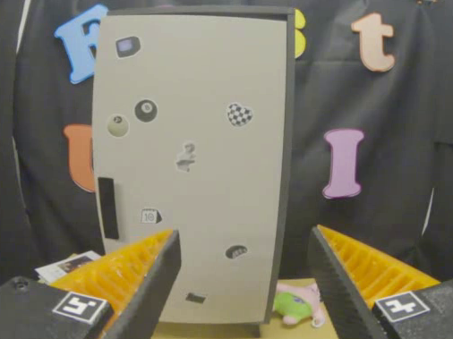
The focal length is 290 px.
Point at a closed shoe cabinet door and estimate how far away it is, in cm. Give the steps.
Pixel: (192, 170)
Opposite edges: (93, 162), (286, 171)
Size in the image = √((286 − 93)² + (171 − 162)²) = 193 px
Actual size ≈ 37.7 cm
Depth = focal length × actual size ÷ size in the image = 290 × 37.7 ÷ 193 = 56.6 cm
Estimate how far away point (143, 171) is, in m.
0.528
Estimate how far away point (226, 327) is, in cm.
69.3
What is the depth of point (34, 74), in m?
1.035
